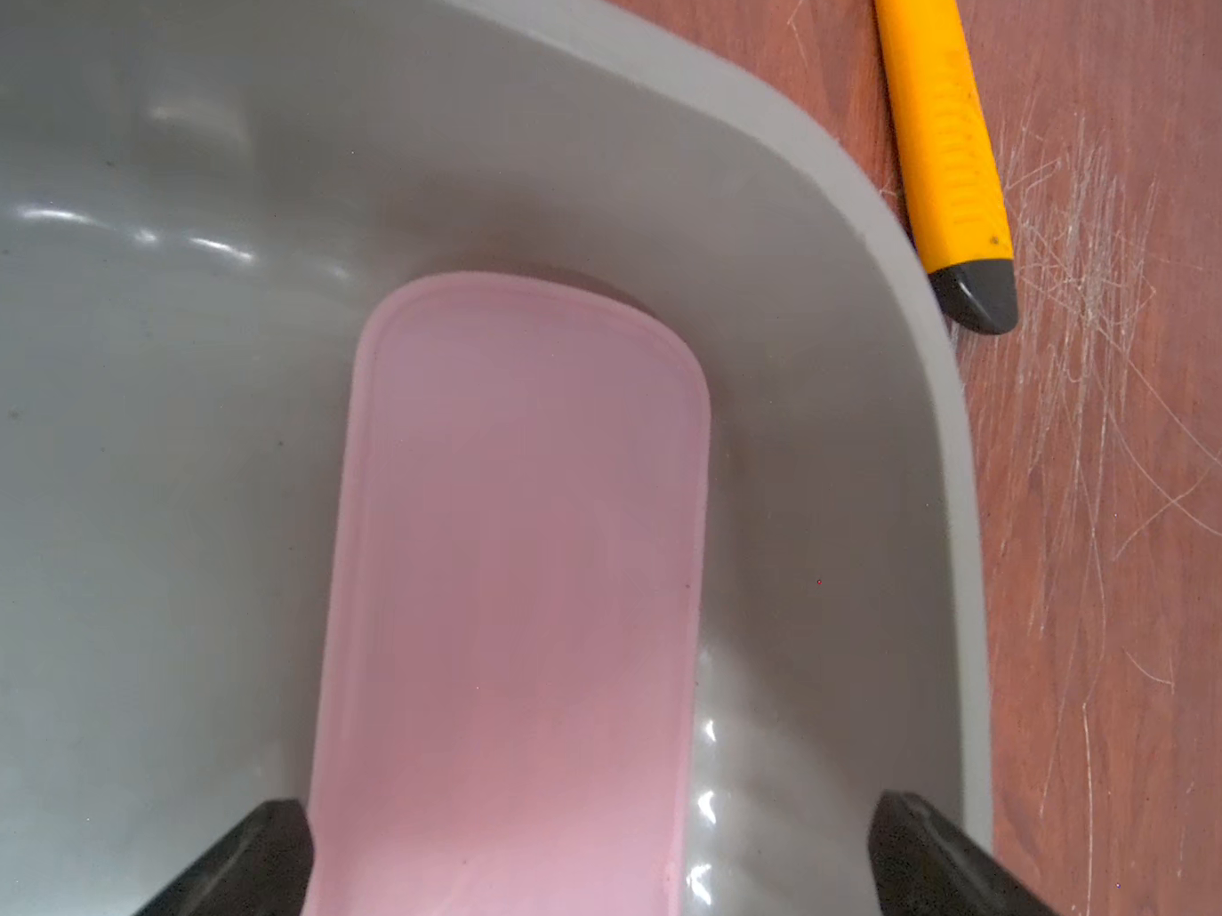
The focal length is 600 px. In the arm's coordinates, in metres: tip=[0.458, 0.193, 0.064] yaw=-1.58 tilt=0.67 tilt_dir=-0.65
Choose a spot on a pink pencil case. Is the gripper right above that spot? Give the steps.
Pink pencil case: at (507, 618)
Where the gripper would land: (535, 764)
Offset right in the image ≈ -0.007 m
Offset up in the image ≈ 0.028 m
Image right, in the arm's axes = (cos(yaw), sin(yaw)) = (cos(-1.58), sin(-1.58)) = (-0.009, -1.000)
Image up, in the arm's axes = (-sin(yaw), cos(yaw)) = (1.000, -0.009)
Move = offset right × image right + offset up × image up = -0.007 × (-0.009, -1.000) + 0.028 × (1.000, -0.009) = (0.028, 0.007) m
Goal = tip + move = (0.458, 0.193) + (0.028, 0.007) = (0.486, 0.200) m
Distance to move = √(0.028² + 0.007²) = 0.029 m
Lined up (within 0.02 m)? 0.029 ≥ 0.02, so no
